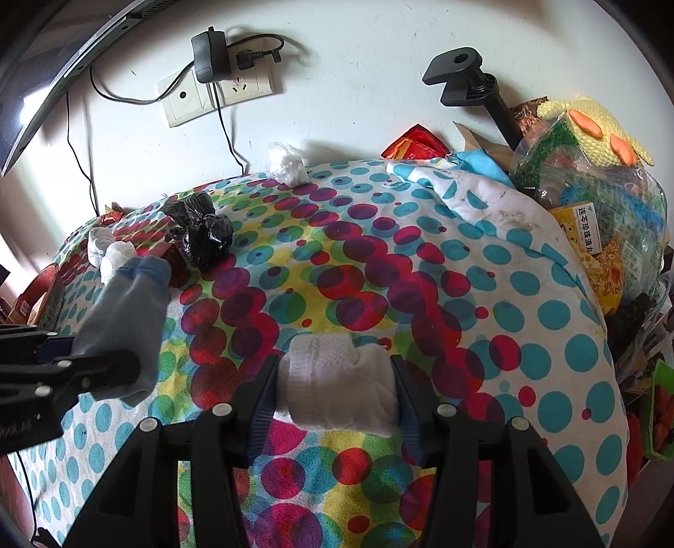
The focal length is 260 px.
How far into the scene is pixel column 409, row 95, counting from the camera? Tell me briefly.
=> Maybe 25.7 cm.
How far into the scene is pixel column 269, row 256, counting from the camera? Tell me briefly.
=> Maybe 21.2 cm.
How far into the scene is pixel column 362, row 302, counting from the camera? Tell me briefly.
=> Maybe 16.4 cm.
How far into the scene is pixel column 173, row 98, counting from the camera? Tell me briefly.
=> Maybe 24.0 cm.
How far into the scene is pixel column 143, row 212, counting from the camera? Tell me briefly.
=> Maybe 35.5 cm.
How far into the scene is pixel column 242, row 310, counting from the camera? Tell me briefly.
=> Maybe 17.5 cm.
Depth estimate for pixel column 346, row 219, please. Tell me briefly.
=> Roughly 23.0 cm.
What is the Euclidean distance between pixel column 362, row 302 and pixel column 409, row 95? Tell me briefly.
=> Straight line: 29.2 cm.
